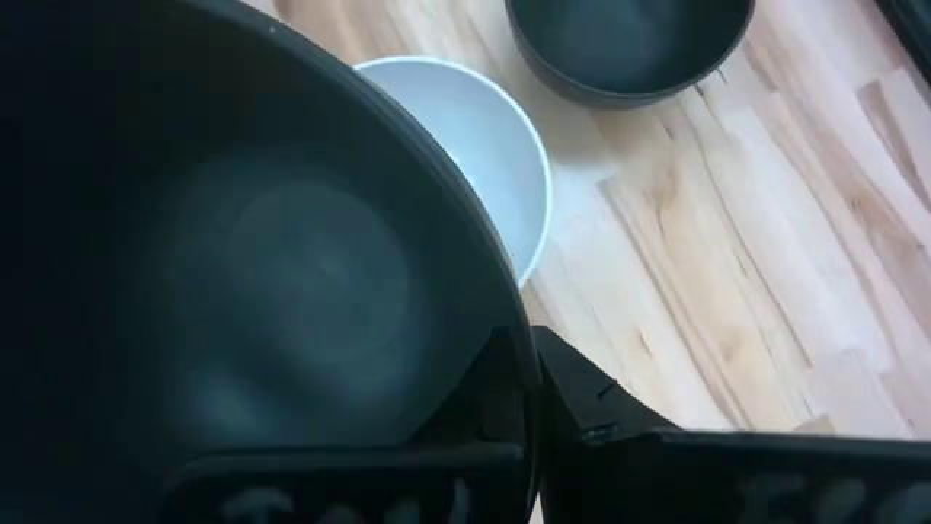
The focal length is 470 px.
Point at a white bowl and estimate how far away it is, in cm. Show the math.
Location: (460, 106)
Edges: (415, 56), (546, 231)
Span in the image = √((546 − 415)² + (231 − 56)²) = 219 px
True span ≈ 11.4 cm
Depth = focal length × true span / span in the image = 470 × 11.4 / 219 = 24.5 cm
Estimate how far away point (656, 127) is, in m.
0.347
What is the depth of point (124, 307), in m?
0.143
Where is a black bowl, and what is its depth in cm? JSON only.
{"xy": [616, 51], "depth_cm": 33.4}
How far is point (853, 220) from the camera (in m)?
0.336
